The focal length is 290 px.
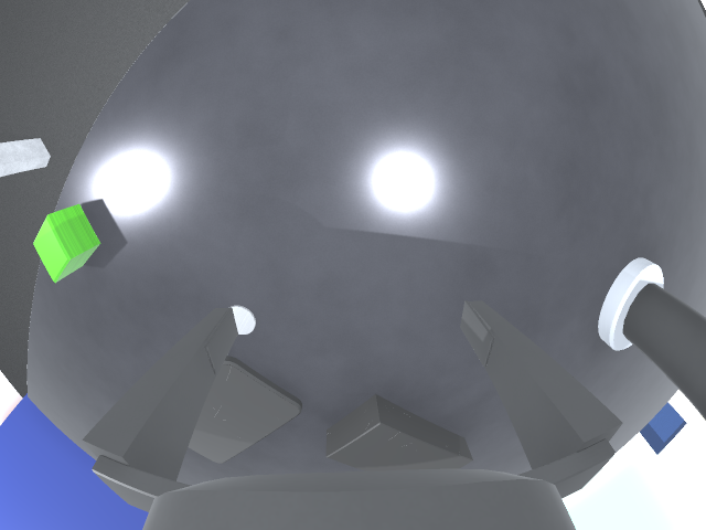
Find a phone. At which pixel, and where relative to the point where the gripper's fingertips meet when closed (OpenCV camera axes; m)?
[241, 412], offset (-0.084, 0.089, 0.066)

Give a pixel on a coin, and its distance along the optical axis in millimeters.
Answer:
(244, 319), 167 millimeters

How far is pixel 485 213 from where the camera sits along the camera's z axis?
152 mm

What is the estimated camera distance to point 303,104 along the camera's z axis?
5.00 inches

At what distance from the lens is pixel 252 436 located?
203 millimetres

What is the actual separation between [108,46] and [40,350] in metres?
1.45

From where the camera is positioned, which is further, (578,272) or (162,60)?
(578,272)

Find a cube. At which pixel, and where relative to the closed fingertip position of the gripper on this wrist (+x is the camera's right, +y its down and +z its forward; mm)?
(65,242), offset (-173, -38, -11)

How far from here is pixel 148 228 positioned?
0.474 ft

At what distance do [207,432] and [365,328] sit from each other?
0.572ft

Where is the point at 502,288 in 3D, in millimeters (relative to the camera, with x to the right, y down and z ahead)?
(97, 15, 171)

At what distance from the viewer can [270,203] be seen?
145 mm

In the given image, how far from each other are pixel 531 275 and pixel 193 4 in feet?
0.88

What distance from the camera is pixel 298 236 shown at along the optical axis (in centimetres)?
15.2

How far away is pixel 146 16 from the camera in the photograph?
0.69 metres

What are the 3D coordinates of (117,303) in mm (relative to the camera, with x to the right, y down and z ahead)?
(-173, 28, 162)

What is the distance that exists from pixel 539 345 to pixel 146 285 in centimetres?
29.4

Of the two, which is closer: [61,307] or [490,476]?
[490,476]

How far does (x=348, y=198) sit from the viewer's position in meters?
0.15

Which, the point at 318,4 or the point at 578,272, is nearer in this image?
the point at 318,4
